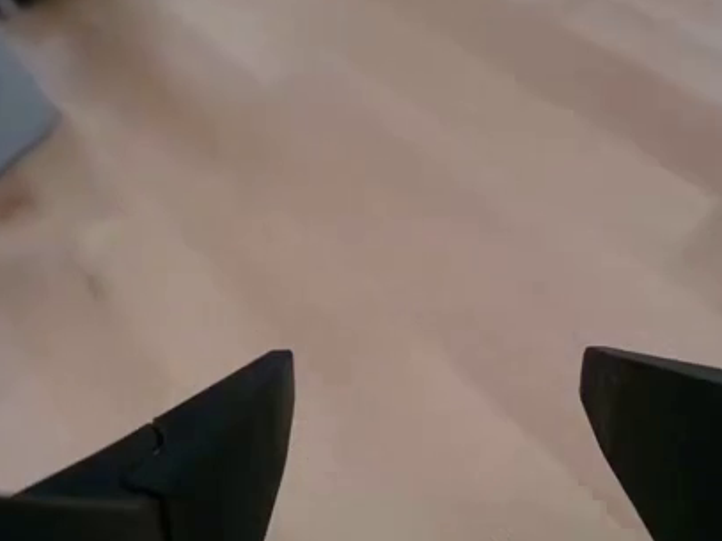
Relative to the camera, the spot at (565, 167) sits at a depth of 0.279 metres.
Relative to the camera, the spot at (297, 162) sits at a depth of 0.317 metres.
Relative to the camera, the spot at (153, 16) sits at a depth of 0.410 metres.
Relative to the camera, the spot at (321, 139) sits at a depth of 0.321 metres.
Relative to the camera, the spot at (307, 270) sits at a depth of 0.282 metres.
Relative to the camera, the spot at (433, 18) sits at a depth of 0.350 metres.
